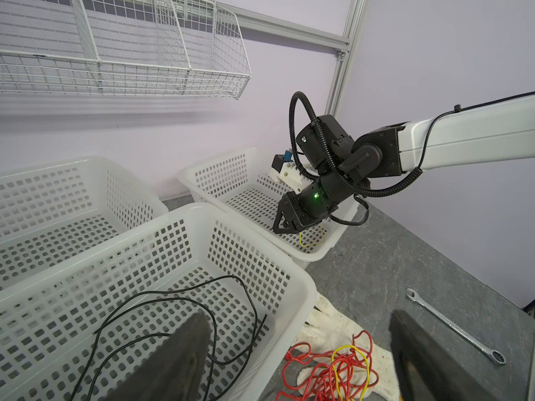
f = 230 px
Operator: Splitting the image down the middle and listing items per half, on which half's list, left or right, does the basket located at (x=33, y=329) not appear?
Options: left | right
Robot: right
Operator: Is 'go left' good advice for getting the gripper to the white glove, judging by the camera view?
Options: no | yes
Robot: no
